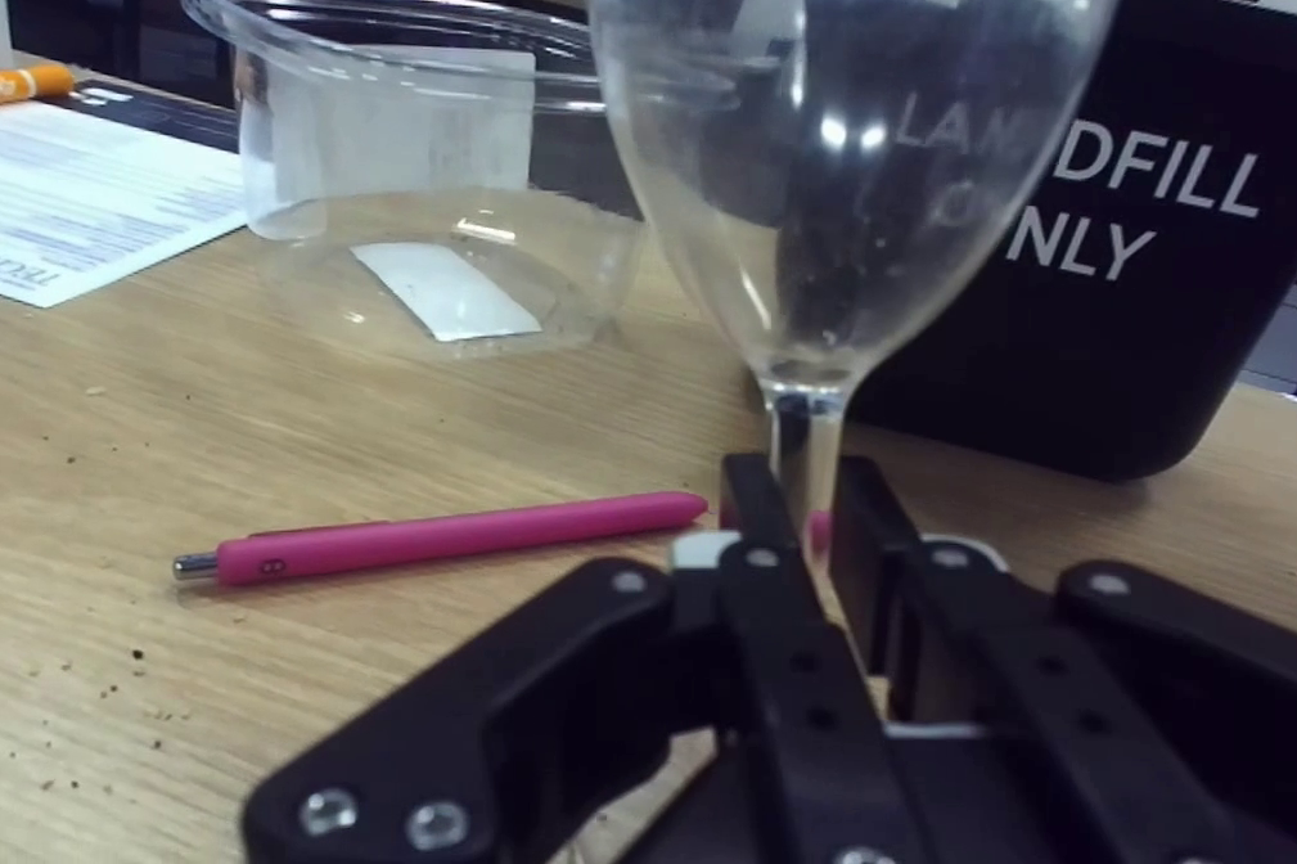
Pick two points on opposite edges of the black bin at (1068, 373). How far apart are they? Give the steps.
Real size: about 16.9 cm
Opposite edges: (1002, 454), (1296, 15)
Apparent size = sqrt((1296 - 1002)^2 + (454 - 15)^2) = 528 px
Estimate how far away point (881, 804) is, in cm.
7.5
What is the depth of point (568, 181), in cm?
34.5
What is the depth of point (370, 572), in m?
0.247
